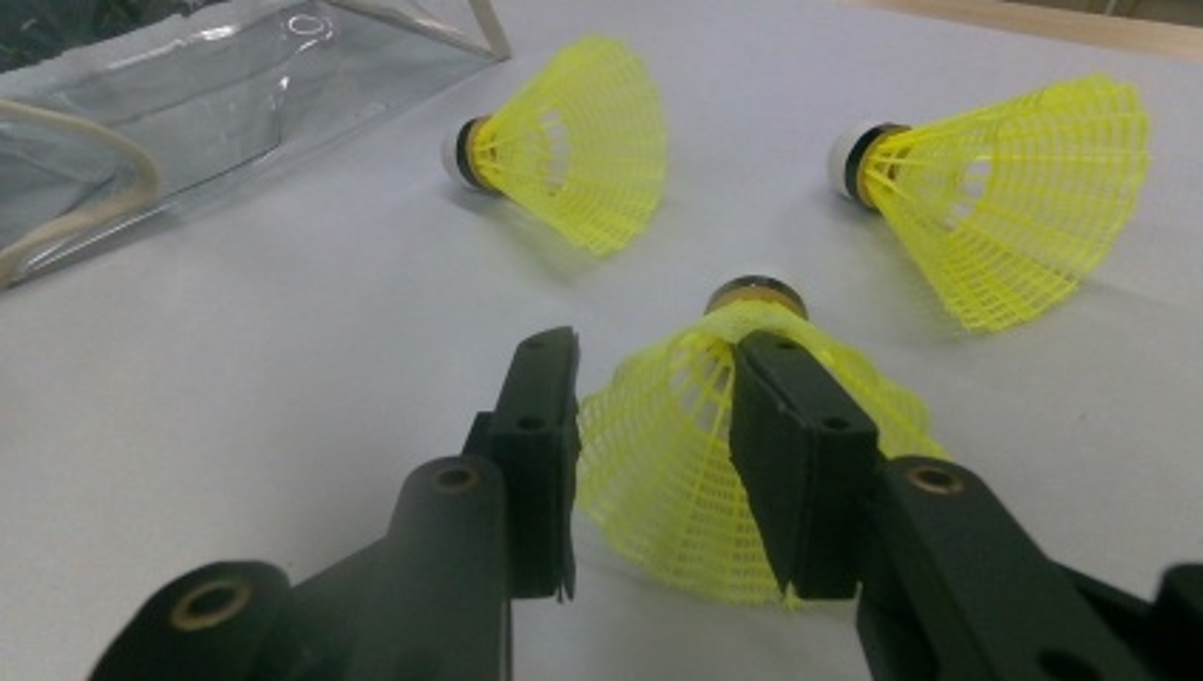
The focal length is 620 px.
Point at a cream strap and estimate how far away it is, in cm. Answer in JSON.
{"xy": [89, 217], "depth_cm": 23.0}
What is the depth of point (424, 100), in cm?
30.0
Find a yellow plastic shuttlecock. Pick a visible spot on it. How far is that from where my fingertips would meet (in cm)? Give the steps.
Where the fingertips would meet: pixel (649, 375), depth ≈ 11.2 cm
Yellow plastic shuttlecock: pixel (1000, 185), depth ≈ 18.3 cm
Forward = object depth - fingertip depth = 18.3 - 11.2 = 7.1 cm
Right of the fingertips ≈ 11.1 cm
Down from the fingertips ≈ -5.3 cm
Distance = sqrt(forward^2 + right^2 + down^2) = sqrt(7.1^2 + 11.1^2 + (-5.3)^2) = 14.2 cm
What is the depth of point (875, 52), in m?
0.291
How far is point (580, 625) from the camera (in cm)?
12.6
